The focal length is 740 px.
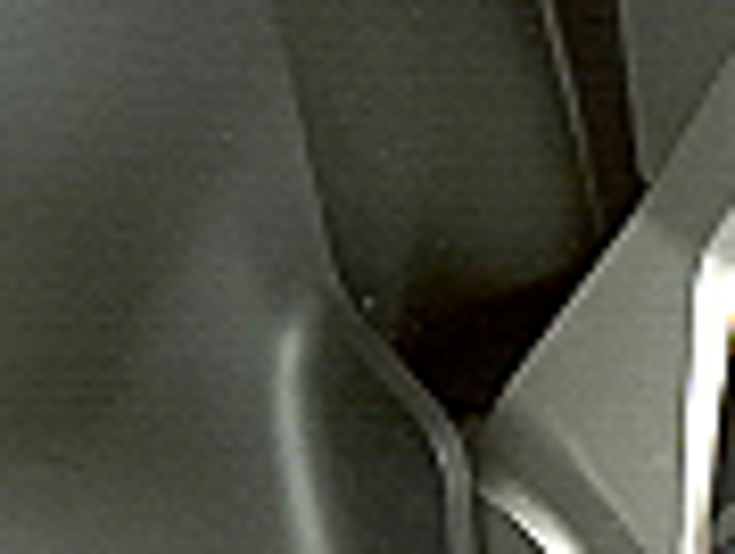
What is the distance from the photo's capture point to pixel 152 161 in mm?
222

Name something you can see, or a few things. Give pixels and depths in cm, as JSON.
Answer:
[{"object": "body panels", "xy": [37, 293], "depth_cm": 20.1}]

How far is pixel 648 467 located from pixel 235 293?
5.33 inches

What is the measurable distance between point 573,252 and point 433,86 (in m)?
0.113

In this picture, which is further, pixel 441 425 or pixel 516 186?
pixel 516 186

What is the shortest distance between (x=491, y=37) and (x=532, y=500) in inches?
8.85

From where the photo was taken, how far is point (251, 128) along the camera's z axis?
24.3cm

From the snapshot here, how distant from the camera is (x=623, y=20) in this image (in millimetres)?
358

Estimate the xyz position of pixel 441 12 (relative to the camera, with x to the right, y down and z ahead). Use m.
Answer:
(0.034, -0.120, 0.343)

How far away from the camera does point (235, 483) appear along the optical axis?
233 millimetres

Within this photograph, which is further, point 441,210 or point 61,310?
point 441,210

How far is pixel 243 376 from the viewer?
0.236 meters

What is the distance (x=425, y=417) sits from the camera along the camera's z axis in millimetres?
231

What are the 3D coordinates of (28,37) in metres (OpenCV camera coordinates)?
(-0.087, -0.062, 0.203)

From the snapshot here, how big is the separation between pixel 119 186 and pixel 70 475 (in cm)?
8.1

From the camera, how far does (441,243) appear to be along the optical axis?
0.330 metres

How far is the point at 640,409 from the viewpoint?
206 mm

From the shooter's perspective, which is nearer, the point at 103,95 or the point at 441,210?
the point at 103,95
